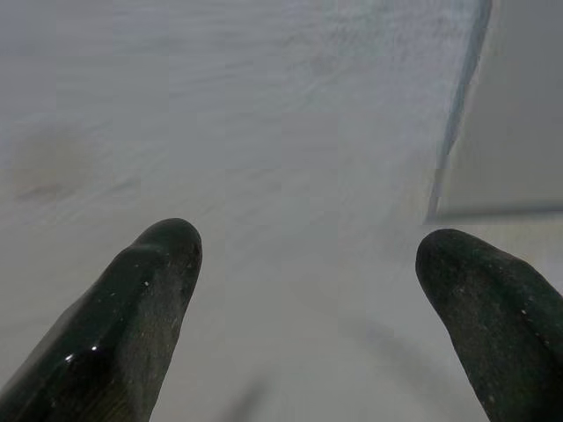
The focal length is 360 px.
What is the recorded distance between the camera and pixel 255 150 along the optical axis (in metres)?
0.13

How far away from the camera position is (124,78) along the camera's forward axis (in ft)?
0.35

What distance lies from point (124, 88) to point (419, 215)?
4.82 inches

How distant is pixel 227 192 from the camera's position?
0.13 meters

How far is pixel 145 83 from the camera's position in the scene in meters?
0.11

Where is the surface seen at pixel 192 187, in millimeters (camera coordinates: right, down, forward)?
(-34, -7, 130)

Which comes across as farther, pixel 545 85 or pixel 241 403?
pixel 241 403

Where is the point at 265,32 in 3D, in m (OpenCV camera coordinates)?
(-0.006, -0.054, 0.110)

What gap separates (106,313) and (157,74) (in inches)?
3.03

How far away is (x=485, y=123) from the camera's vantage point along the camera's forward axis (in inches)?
5.38

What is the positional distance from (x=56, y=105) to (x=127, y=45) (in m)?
0.03

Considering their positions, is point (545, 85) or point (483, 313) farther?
point (545, 85)

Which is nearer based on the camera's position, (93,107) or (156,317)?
(156,317)

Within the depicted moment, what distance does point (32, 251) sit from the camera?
0.13 meters

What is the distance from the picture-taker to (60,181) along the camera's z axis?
11.9 cm

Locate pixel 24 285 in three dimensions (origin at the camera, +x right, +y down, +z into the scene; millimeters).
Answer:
(-99, 29, 134)

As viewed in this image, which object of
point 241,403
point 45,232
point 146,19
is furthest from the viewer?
point 241,403

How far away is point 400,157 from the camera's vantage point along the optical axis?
0.461ft

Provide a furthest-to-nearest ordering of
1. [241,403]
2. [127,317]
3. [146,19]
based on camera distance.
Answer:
1. [241,403]
2. [146,19]
3. [127,317]

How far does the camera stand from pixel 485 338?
0.07 metres

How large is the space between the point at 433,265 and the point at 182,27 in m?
0.10

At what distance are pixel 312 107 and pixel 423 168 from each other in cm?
5.3

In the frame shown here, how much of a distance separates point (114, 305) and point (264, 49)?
8.7cm
